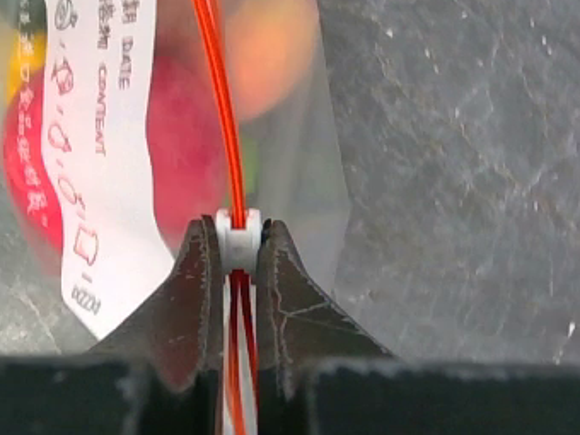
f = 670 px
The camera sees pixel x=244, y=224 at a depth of fourteen centimetres.
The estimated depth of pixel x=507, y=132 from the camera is forty-one centimetres.
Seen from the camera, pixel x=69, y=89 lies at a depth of nineteen centimetres.
